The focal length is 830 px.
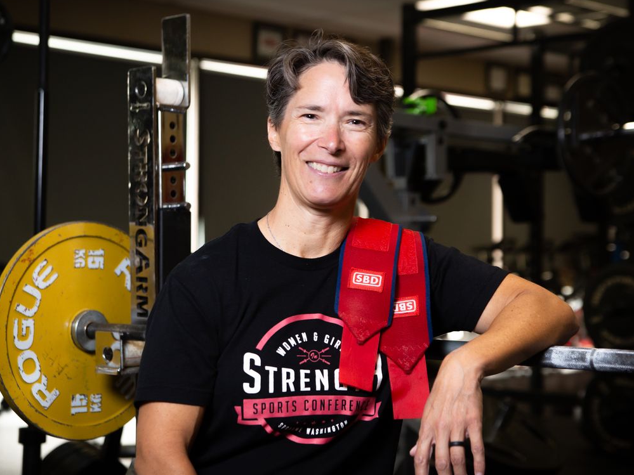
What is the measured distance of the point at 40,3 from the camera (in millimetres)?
1820

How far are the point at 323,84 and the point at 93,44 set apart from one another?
5.32 m

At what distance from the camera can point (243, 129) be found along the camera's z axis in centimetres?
705

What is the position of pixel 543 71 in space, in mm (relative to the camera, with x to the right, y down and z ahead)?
(1400, -1024, 5165)

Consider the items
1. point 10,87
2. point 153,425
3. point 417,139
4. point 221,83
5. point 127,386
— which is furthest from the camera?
point 221,83

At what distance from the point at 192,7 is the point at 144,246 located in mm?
5465

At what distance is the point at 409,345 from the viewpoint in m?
1.30

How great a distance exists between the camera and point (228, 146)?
6916mm

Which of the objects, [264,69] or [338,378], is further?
[264,69]

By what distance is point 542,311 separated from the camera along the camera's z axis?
1.27 metres

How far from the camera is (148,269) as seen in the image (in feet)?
5.05

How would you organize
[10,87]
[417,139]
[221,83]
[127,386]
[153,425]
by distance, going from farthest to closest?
[221,83] → [10,87] → [417,139] → [127,386] → [153,425]

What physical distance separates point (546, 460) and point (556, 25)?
5.43 meters

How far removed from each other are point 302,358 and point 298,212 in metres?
0.23

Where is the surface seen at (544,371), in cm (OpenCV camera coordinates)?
(186, 110, 685)

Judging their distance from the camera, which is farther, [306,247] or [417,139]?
[417,139]

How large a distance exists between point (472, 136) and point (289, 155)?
283 cm

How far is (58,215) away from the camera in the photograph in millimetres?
6027

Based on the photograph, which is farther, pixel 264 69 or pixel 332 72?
pixel 264 69

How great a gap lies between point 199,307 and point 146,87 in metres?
0.49

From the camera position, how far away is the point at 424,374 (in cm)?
130

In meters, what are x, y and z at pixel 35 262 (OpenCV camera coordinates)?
(-0.54, 0.05, 1.58)

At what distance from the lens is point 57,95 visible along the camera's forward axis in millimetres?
5948
